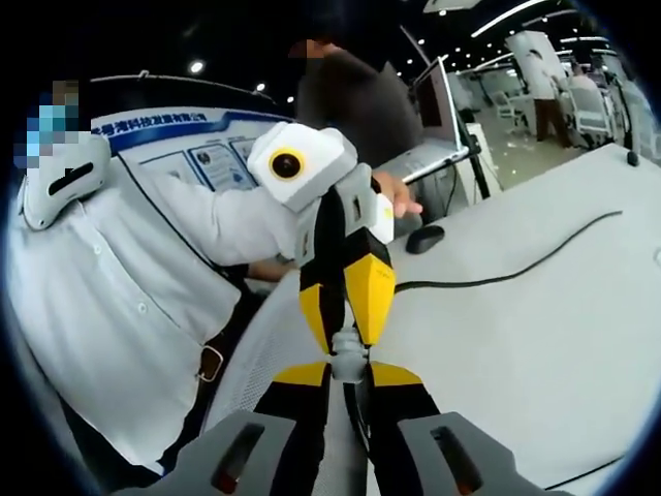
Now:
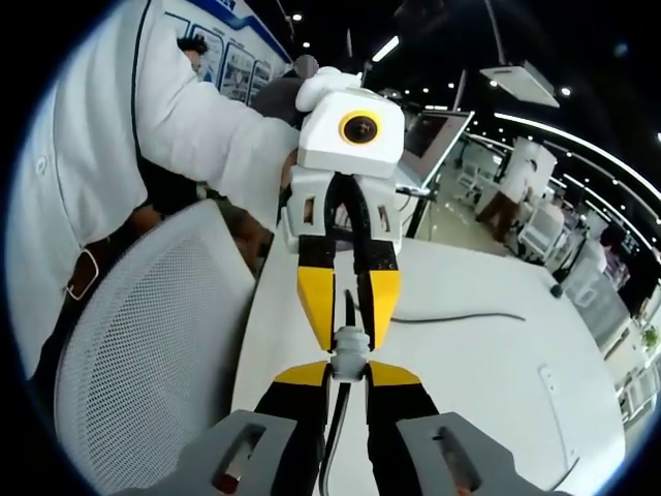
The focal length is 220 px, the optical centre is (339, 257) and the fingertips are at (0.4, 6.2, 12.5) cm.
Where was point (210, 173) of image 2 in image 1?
[273, 248]
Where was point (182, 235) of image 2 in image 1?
[282, 305]
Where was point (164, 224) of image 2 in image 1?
[264, 304]
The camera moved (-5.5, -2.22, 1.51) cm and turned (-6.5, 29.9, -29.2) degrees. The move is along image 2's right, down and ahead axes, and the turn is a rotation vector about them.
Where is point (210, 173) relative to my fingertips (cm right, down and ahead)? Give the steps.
In image 1: (273, 248)
Lens distortion: too large to triangulate
Depth ≈ 22.7 cm
Right of the camera ≈ -16.3 cm
Down from the camera ≈ -10.7 cm
From the fingertips = (right, down, depth) - fingertips = (-16.3, -10.7, 22.7) - (0.4, 6.2, 12.5) = (-16.7, -16.9, 10.2) cm
If I closed now, would that point be between the fingertips? no
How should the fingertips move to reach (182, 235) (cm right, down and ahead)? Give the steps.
In image 1: (282, 305)
Lens distortion: too large to triangulate
Depth ≈ 21.8 cm
Right of the camera ≈ -19.3 cm
Down from the camera ≈ -2.8 cm
From the fingertips = (right, down, depth) - fingertips = (-19.3, -2.8, 21.8) - (0.4, 6.2, 12.5) = (-19.7, -9.0, 9.3) cm
If I closed now, would that point be between the fingertips? no
